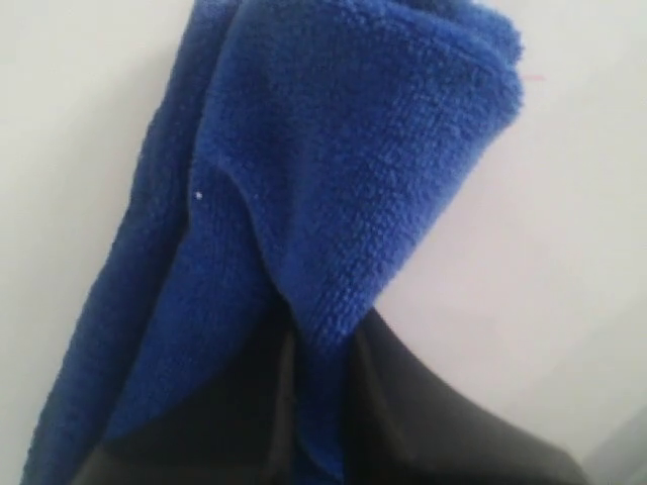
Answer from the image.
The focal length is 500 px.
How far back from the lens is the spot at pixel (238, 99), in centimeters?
10.8 cm
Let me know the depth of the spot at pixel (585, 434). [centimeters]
14.6 cm
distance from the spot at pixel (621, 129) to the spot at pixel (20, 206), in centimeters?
17.3 cm
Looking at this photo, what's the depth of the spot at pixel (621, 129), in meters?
0.145 m
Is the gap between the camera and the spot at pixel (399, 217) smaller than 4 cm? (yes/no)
no
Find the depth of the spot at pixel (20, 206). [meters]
0.143 m
